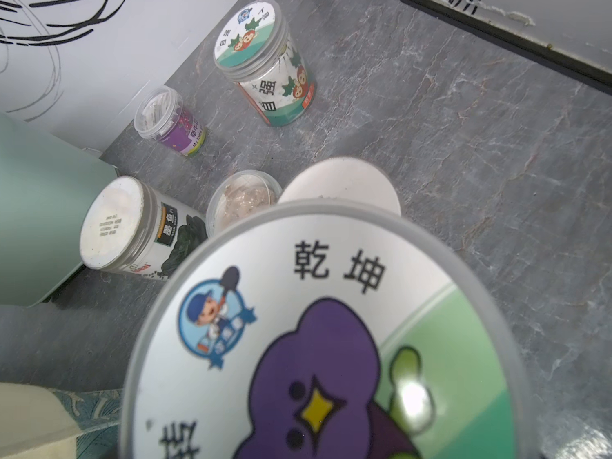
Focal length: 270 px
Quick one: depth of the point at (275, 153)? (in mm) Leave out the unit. 335
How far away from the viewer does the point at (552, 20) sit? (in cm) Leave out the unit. 25.6
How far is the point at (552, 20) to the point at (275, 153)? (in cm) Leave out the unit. 30.6
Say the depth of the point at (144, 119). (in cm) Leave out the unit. 36.5
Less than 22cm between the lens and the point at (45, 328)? No.
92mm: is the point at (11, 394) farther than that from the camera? Yes.
